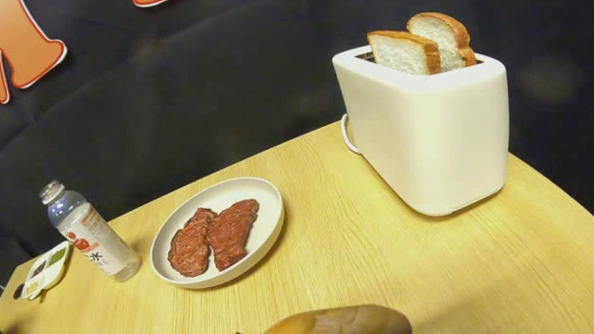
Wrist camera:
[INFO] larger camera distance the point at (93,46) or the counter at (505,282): the point at (93,46)
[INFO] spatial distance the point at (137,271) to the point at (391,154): 15.6 inches
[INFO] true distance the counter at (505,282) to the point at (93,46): 27.5 inches
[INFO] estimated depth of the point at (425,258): 10.4 inches
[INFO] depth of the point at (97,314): 12.9 inches
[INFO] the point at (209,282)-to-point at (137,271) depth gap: 3.4 inches
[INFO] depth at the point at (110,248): 14.0 inches
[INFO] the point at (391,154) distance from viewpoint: 12.1 inches
